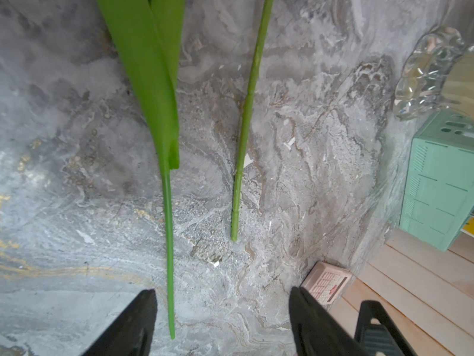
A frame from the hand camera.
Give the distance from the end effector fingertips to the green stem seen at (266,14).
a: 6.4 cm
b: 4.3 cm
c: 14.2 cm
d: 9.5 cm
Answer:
c: 14.2 cm
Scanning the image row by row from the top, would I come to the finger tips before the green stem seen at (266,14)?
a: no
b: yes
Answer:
a: no
